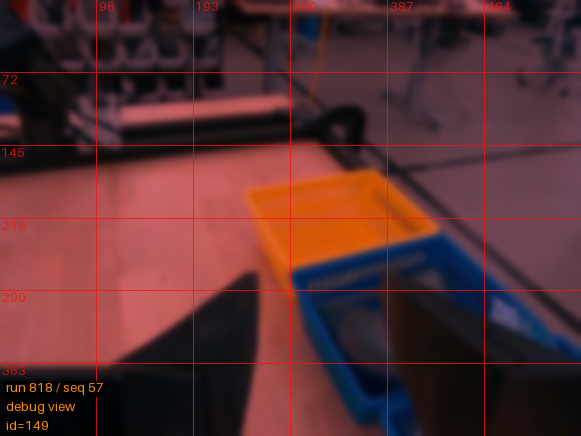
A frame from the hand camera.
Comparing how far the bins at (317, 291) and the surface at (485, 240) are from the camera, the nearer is the bins at (317, 291).
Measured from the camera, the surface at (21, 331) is 29.8 centimetres away.
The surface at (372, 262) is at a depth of 32.4 centimetres.
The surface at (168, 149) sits 52.4 centimetres from the camera.
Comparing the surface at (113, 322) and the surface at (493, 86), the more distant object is the surface at (493, 86).
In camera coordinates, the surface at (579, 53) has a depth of 362.4 centimetres.
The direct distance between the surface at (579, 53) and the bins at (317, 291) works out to 450.9 centimetres.
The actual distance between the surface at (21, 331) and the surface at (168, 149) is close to 29.3 centimetres.
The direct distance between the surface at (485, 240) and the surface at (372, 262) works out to 174.8 centimetres.
